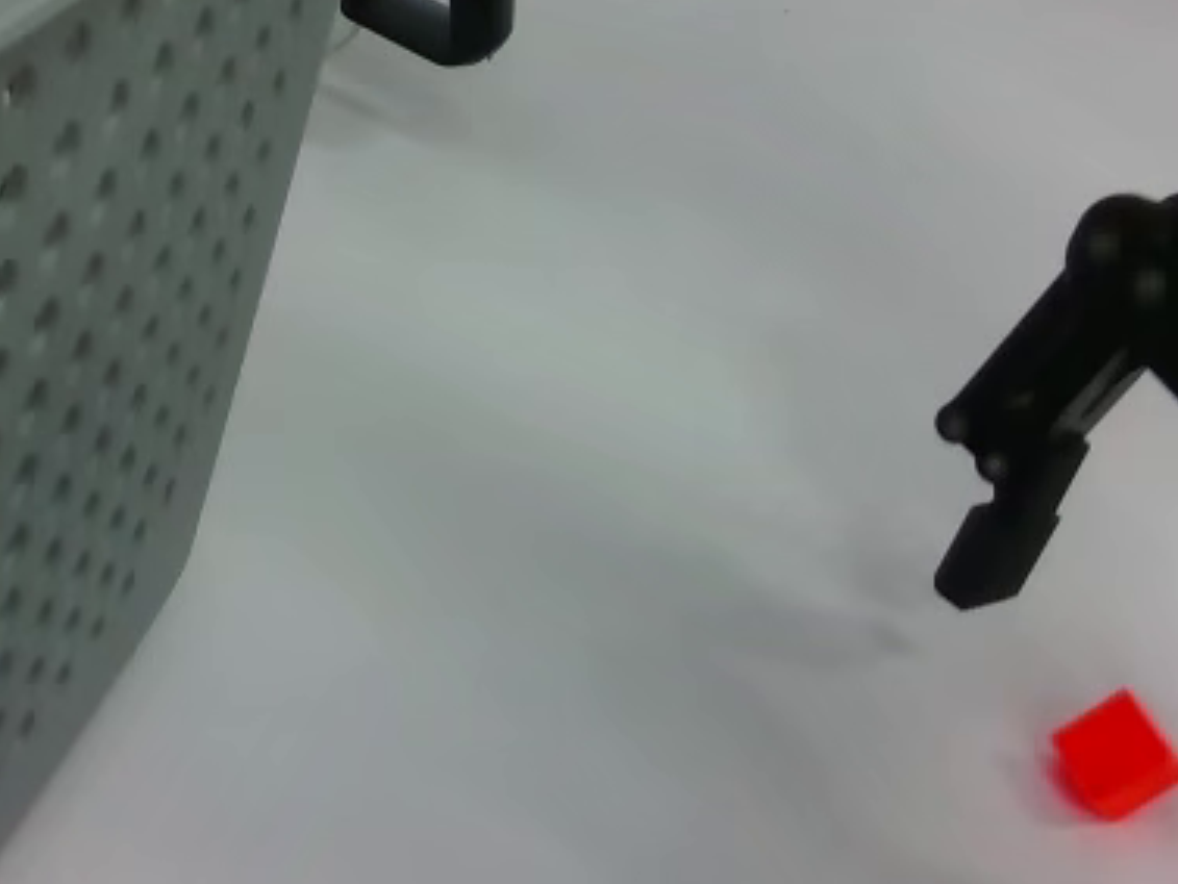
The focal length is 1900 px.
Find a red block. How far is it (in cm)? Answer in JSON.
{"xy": [1117, 760], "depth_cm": 32.0}
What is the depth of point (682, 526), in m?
0.359
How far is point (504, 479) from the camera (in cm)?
35.9
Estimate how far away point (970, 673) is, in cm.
34.5
